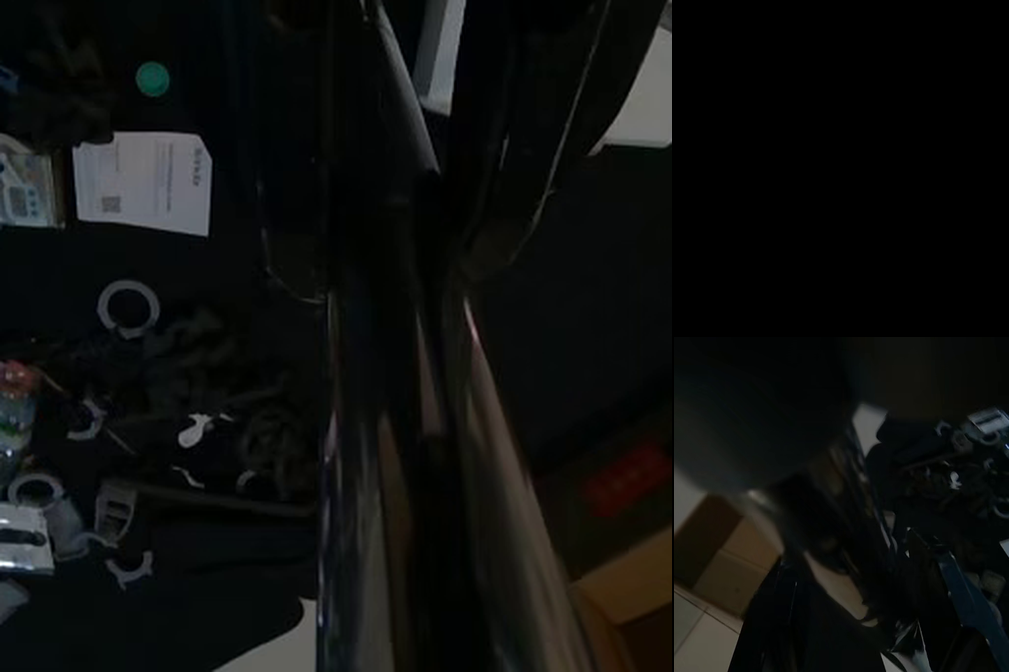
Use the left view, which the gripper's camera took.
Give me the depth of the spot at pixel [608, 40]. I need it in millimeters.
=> 67 mm.
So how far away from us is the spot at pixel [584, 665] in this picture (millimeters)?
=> 64 mm.
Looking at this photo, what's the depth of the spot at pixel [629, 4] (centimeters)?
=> 6.5 cm.
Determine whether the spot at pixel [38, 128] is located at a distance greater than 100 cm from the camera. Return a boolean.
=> False
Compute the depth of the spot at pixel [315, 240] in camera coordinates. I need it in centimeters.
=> 9.2 cm.
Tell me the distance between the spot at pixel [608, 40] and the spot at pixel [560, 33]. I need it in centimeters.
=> 0.4 cm.
